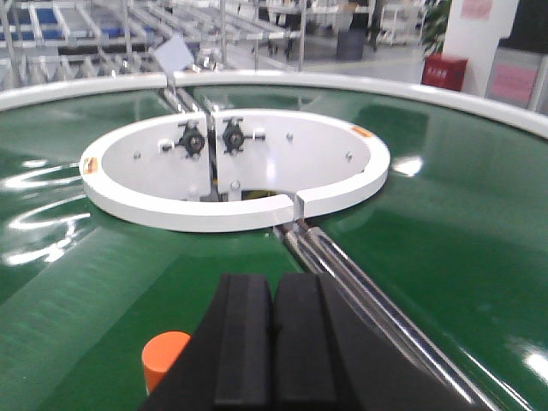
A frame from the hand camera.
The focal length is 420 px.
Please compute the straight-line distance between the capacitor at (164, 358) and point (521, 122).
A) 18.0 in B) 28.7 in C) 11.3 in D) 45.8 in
D) 45.8 in
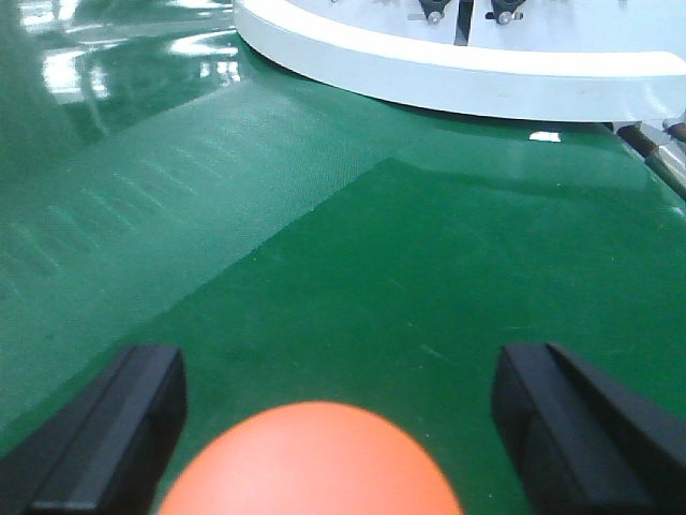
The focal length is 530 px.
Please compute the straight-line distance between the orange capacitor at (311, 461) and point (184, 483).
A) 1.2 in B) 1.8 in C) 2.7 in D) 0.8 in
A) 1.2 in
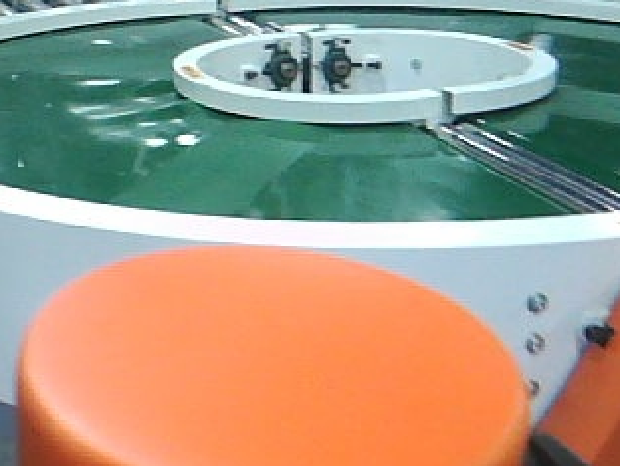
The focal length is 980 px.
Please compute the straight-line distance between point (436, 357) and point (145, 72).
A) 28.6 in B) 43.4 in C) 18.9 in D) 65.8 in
D) 65.8 in
